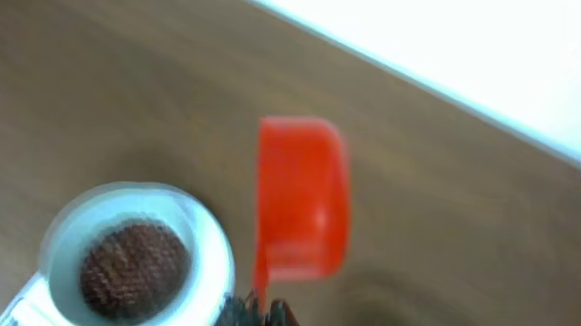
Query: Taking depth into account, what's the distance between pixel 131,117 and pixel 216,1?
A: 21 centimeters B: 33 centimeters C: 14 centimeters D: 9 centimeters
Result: A: 21 centimeters
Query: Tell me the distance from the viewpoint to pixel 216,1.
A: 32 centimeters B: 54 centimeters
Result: B: 54 centimeters
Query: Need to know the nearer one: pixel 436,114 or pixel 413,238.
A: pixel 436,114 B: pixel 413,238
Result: B: pixel 413,238
